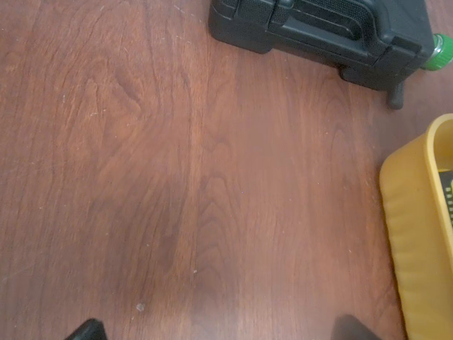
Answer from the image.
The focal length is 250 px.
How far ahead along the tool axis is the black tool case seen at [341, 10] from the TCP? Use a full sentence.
The remaining forward travel before the fingers are even with the black tool case seen at [341, 10] is 23.5cm.

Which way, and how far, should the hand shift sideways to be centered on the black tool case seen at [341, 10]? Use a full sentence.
The lateral move that lines the hand up with the black tool case seen at [341, 10] is 12.1cm to the right.

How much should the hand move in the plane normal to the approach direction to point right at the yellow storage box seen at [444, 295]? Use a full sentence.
The in-plane displacement from the gripper axis to the yellow storage box seen at [444, 295] amounts to 16.6cm to the right and 6.4cm down.

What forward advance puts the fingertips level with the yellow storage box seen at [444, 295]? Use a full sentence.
The axial distance from the jaws to the yellow storage box seen at [444, 295] is 6.7cm.

